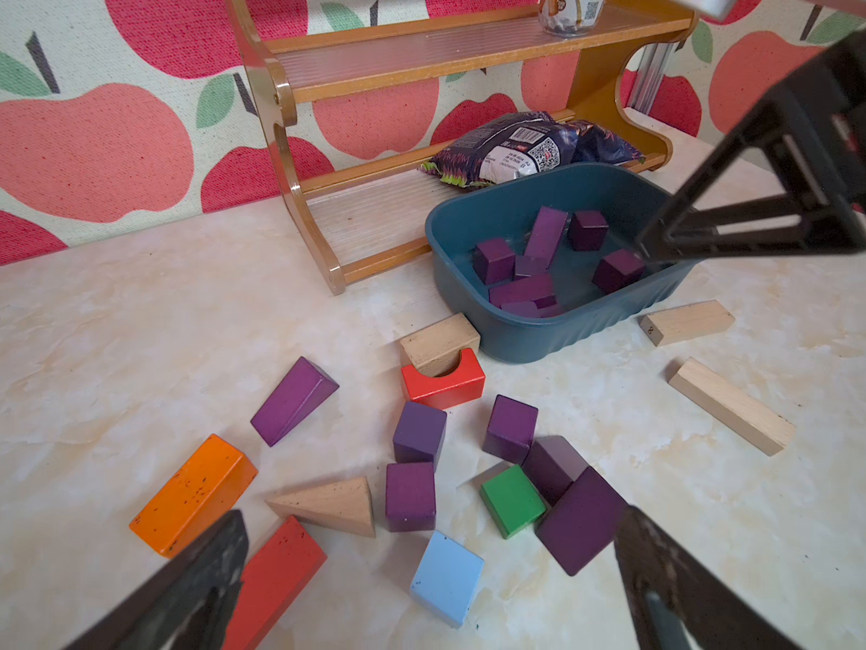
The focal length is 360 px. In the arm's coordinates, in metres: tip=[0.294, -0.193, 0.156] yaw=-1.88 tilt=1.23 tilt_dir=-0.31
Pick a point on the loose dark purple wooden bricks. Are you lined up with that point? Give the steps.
Loose dark purple wooden bricks: pixel (420, 431)
Going straight down, the gripper lands at: (425, 599)
Error right in the picture ≈ -0.003 m
Error up in the picture ≈ 0.084 m
Picture right, in the arm's axes = (cos(yaw), sin(yaw)) = (cos(-1.88), sin(-1.88)) = (-0.304, -0.953)
Picture up, in the arm's axes = (-sin(yaw), cos(yaw)) = (0.953, -0.304)
Move = error right · picture right + error up · picture up = -0.003 · (-0.304, -0.953) + 0.084 · (0.953, -0.304) = (0.081, -0.023) m
New position = tip + move = (0.294, -0.193) + (0.081, -0.023) = (0.375, -0.216) m
Length of the move = √(0.081² + (-0.023)²) = 0.084 m
Lined up (within 0.02 m)? 0.084 ≥ 0.02, so no
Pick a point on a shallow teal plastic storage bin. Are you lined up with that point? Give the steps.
Shallow teal plastic storage bin: pixel (531, 337)
Going straight down, the gripper lands at: (425, 599)
Error right in the picture ≈ 0.078 m
Error up in the picture ≈ 0.144 m
Picture right, in the arm's axes = (cos(yaw), sin(yaw)) = (cos(-1.88), sin(-1.88)) = (-0.304, -0.953)
Picture up, in the arm's axes = (-sin(yaw), cos(yaw)) = (0.953, -0.304)
Move = error right · picture right + error up · picture up = 0.078 · (-0.304, -0.953) + 0.144 · (0.953, -0.304) = (0.114, -0.118) m
New position = tip + move = (0.294, -0.193) + (0.114, -0.118) = (0.408, -0.311) m
Length of the move = √(0.114² + (-0.118)²) = 0.164 m
Lined up (within 0.02 m)? 0.164 ≥ 0.02, so no
